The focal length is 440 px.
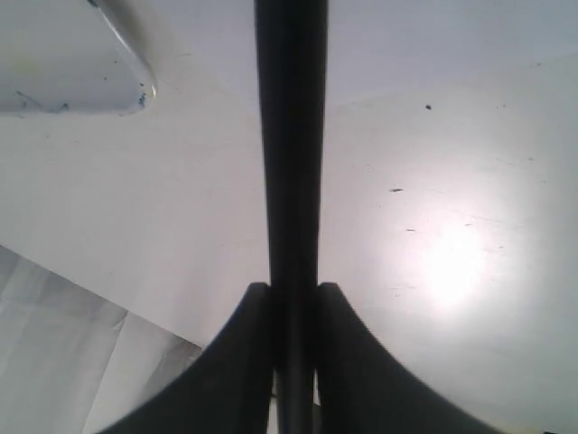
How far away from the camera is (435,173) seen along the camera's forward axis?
0.189m

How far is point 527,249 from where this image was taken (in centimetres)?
22.2

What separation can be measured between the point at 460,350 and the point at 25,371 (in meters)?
0.658

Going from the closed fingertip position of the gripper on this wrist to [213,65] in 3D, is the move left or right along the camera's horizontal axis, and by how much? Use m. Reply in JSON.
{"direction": "left", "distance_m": 0.030}

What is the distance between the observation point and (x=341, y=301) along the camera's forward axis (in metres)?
0.103

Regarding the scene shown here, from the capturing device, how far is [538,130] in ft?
0.500

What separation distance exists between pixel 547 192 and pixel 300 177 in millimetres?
136

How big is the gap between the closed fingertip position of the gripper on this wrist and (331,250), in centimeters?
17.7

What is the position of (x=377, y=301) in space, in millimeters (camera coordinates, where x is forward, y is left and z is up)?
(360, -72, -85)

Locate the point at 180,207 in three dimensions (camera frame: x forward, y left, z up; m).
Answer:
(0.301, 0.073, -0.007)

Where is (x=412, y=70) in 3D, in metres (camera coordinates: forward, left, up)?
(0.144, -0.040, 0.041)

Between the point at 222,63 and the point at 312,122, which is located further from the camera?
the point at 222,63

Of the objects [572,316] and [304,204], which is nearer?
[304,204]

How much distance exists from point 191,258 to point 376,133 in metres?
0.266

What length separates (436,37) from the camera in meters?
0.131

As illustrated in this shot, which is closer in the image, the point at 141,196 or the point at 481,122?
the point at 481,122

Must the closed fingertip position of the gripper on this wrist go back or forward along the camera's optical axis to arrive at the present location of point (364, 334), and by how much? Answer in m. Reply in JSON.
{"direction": "back", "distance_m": 0.031}

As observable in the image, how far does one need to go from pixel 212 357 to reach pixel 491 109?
122mm

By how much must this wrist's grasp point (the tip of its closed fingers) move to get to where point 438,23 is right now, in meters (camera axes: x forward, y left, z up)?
(0.007, -0.041, 0.081)

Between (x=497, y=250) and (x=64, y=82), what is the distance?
0.735 ft

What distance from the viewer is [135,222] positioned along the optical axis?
358 mm

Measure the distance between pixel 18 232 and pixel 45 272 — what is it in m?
0.240

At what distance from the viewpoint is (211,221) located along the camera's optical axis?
309 millimetres

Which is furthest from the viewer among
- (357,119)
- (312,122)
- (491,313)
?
(491,313)

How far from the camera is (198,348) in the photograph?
111.1 cm

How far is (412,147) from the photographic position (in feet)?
0.585

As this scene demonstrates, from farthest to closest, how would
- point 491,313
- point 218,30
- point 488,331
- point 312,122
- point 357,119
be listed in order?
point 488,331 → point 491,313 → point 357,119 → point 218,30 → point 312,122
